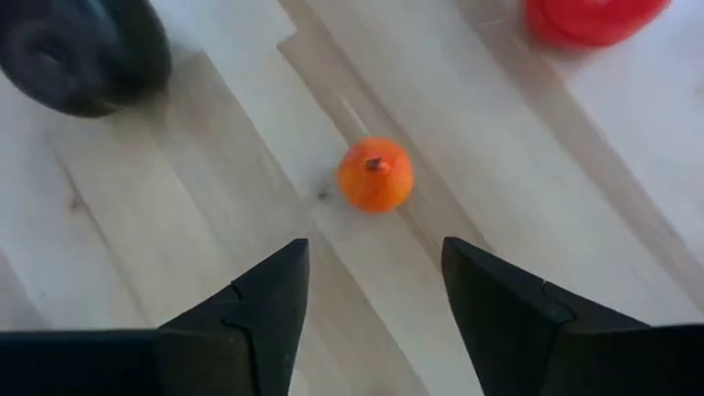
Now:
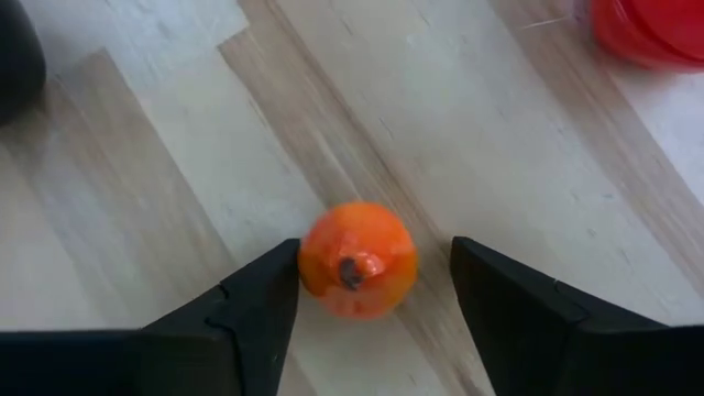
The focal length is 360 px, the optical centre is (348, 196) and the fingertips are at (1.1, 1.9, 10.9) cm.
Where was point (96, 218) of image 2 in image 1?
[203, 165]
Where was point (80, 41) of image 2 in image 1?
[189, 45]
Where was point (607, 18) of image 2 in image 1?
[533, 15]
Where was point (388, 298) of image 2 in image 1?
[393, 195]
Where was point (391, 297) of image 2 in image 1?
[395, 194]
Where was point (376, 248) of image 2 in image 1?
[387, 159]
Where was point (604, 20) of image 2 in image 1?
[532, 17]
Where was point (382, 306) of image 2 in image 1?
[390, 200]
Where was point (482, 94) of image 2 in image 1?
[457, 73]
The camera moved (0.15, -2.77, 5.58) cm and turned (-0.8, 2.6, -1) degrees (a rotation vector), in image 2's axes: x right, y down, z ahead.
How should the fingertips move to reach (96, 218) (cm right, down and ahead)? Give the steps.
In image 1: (203, 165)
Lens distortion: small
Corrected for the turn = (203, 165) rotated by (0.8, -2.6, 1) degrees = (184, 157)
Shift in x = 184 - 96 = 88 px
Pixels from centre = 184 - 348 = -164 px
Depth = (focal length · move right - pixels from centre · move ahead) / shift = (360 · 0.15 - (-164) · 5.58) / 88 = (54 - (-915.12)) / 88 = 969.12 / 88 = 11.0 cm
Right of the camera = (x - centre x) · depth / focal length = (96 - 348) · 11.0 / 360 = -7.7 cm
Down from the camera = (y - centre y) · depth / focal length = (218 - 196) · 11.0 / 360 = 0.7 cm
From the fingertips = (right, down, depth) - fingertips = (-7.7, 0.7, 11.0) - (1.1, 1.9, 10.9) = (-8.8, -1.2, 0.1) cm
Between the fingers? no
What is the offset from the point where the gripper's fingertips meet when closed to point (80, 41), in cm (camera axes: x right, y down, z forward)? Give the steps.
In image 1: (189, 45)
Lens distortion: small
Corrected for the turn = (189, 45) rotated by (0.8, -2.6, 1) degrees = (171, 33)
Shift in x = 171 - 80 = 91 px
Pixels from centre = 171 - 348 = -177 px
Depth = (focal length · move right - pixels from centre · move ahead) / shift = (360 · 0.15 - (-177) · 5.58) / 91 = (54 - (-987.66)) / 91 = 1041.66 / 91 = 11.4 cm
Right of the camera = (x - centre x) · depth / focal length = (80 - 348) · 11.4 / 360 = -8.5 cm
Down from the camera = (y - centre y) · depth / focal length = (41 - 196) · 11.4 / 360 = -4.9 cm
From the fingertips = (right, down, depth) - fingertips = (-8.5, -4.9, 11.4) - (1.1, 1.9, 10.9) = (-9.6, -6.8, 0.5) cm
Between the fingers? no
